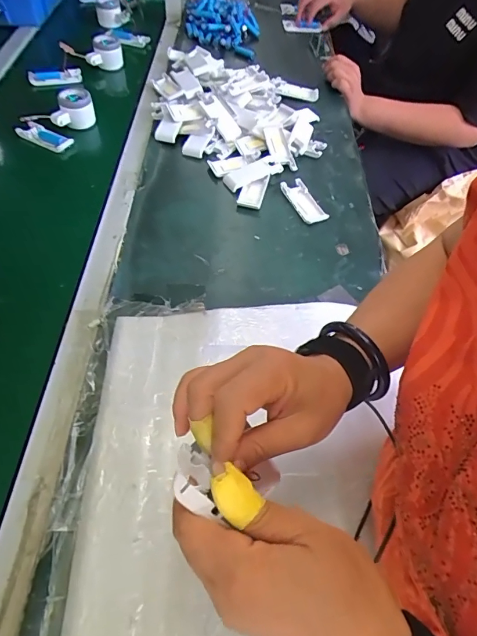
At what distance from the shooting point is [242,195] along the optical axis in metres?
0.709

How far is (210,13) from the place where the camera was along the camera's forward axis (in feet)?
3.464

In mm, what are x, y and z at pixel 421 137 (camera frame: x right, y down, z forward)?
(453, -448, 1028)

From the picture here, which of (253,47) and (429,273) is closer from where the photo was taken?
(429,273)

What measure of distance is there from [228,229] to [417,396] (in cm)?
45.9

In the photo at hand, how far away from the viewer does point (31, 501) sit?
0.414 meters

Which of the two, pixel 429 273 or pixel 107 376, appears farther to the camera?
pixel 107 376

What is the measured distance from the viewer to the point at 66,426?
17.63 inches

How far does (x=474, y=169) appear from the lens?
1117 mm

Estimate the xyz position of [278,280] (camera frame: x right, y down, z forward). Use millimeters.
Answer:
(60, -55, 613)

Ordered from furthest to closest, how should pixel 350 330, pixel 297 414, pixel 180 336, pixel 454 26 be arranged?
pixel 454 26 → pixel 180 336 → pixel 350 330 → pixel 297 414

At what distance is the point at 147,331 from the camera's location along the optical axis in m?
0.531

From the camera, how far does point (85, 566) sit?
1.253 feet

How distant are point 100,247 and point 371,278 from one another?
40.0 cm

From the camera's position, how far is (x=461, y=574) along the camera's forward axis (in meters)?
0.209

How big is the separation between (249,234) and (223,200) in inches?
3.67

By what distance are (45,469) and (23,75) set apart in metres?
0.819

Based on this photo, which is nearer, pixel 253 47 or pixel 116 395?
pixel 116 395

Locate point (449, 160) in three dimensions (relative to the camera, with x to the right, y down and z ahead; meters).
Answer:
(0.553, -0.413, 1.089)

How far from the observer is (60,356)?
504mm

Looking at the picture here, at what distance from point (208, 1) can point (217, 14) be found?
66 mm

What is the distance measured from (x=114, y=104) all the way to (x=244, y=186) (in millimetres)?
358

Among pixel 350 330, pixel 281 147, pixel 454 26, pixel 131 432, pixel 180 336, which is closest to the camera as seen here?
pixel 350 330
